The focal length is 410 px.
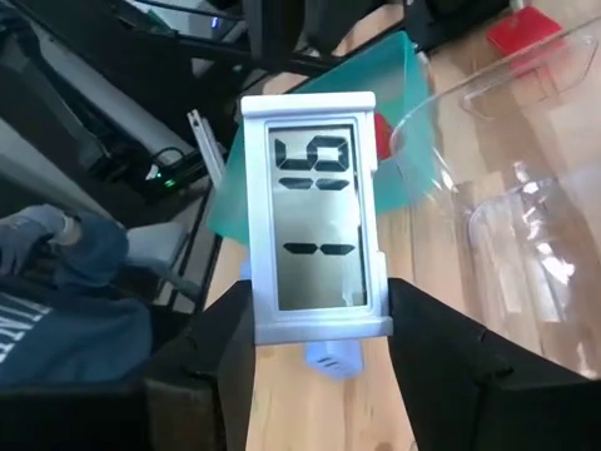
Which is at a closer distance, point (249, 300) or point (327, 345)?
point (249, 300)

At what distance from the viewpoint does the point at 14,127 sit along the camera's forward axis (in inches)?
97.82

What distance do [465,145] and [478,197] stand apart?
0.209 feet

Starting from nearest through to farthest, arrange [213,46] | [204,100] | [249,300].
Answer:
[249,300] → [213,46] → [204,100]

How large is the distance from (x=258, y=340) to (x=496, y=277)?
24.7 cm

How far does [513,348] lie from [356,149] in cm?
5.5

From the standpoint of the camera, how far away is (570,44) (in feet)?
1.194

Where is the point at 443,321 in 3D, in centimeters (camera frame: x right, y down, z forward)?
(2.8, 1.9, 8.0)

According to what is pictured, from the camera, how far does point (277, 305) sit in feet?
0.315

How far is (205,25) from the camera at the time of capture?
1.865 feet

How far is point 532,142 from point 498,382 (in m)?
0.331

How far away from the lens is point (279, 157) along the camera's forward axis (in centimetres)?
10.0

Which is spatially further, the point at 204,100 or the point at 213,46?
the point at 204,100

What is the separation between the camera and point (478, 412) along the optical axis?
0.209ft

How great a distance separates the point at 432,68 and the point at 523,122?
0.155 meters

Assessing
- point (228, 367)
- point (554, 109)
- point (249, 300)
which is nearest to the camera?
point (228, 367)

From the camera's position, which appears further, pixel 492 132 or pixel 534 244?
pixel 492 132

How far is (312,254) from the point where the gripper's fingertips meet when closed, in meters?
0.016

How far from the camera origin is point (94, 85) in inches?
102.49

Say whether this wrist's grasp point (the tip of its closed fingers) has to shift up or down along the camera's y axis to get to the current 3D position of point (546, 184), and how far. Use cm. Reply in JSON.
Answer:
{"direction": "up", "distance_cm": 4.9}

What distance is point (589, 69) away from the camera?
1.106ft

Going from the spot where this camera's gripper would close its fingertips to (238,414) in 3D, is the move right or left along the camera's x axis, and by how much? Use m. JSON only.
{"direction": "left", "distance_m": 0.019}

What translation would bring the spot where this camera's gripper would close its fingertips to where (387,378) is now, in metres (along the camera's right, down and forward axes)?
(0.057, 0.096, 0.195)

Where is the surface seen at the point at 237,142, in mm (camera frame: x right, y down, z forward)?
(-89, -117, 568)

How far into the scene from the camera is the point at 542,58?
1.228 ft

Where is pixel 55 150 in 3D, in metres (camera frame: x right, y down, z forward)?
(-1.580, -0.481, 2.559)

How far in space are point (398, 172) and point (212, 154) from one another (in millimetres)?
339
